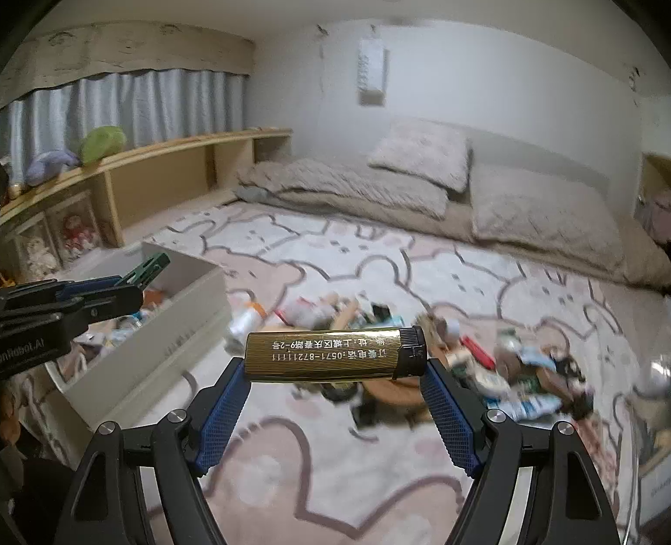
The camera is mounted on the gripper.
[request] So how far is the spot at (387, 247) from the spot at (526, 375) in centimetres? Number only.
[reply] 49.3
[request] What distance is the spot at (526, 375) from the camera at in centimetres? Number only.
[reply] 29.9
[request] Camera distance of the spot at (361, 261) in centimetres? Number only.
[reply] 65.4
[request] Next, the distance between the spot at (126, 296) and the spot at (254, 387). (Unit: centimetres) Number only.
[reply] 24.4
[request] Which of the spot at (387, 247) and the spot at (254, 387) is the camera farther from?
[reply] spot at (387, 247)
